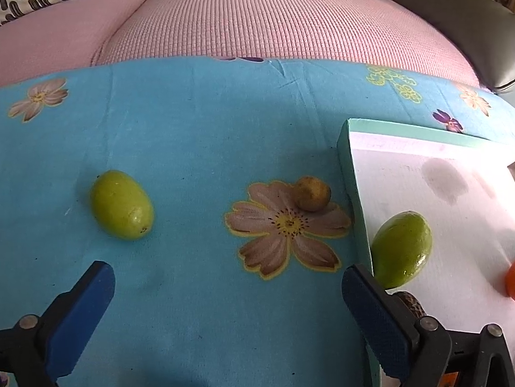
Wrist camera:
gripper opening for the small brownish fruit near (311, 193): 2.7cm
estimated 3D distance, the green fruit near (123, 210) to the blue flowered cloth near (227, 300): 8.3cm
